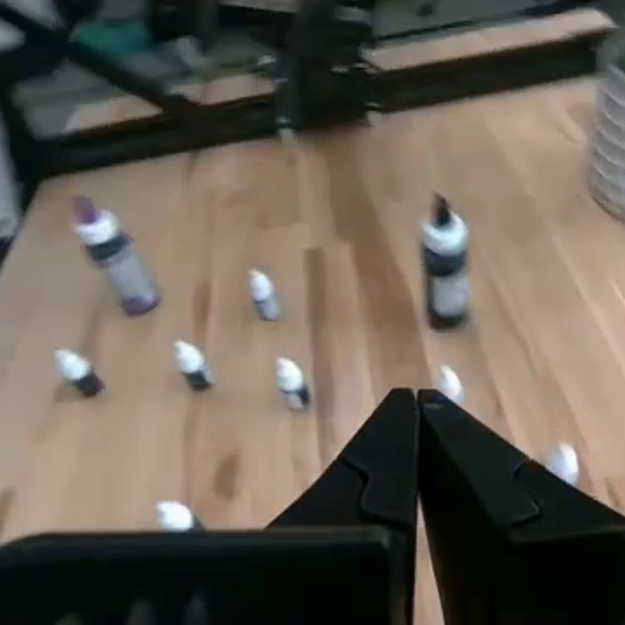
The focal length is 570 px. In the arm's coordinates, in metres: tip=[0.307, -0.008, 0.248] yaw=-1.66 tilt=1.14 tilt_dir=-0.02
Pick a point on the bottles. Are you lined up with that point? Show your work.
Bottles: pixel (445, 261)
Where the gripper would land if lowered straight down: below the image
Gap right in the image ~ 0.023 m
Gap up in the image ~ 0.239 m
Image right, in the arm's axes = (cos(yaw), sin(yaw)) = (cos(-1.66), sin(-1.66)) = (-0.089, -0.996)
Image up, in the arm's axes = (-sin(yaw), cos(yaw)) = (0.996, -0.089)
Move = gap right * image right + gap up * image up = 0.023 * (-0.089, -0.996) + 0.239 * (0.996, -0.089) = (0.236, -0.044) m
New position = tip + move = (0.307, -0.008) + (0.236, -0.044) = (0.543, -0.052) m
Distance to move = sqrt(0.236**2 + (-0.044)**2) = 0.240 m
Lined up (within 0.02 m)? 0.240 >= 0.02, so no
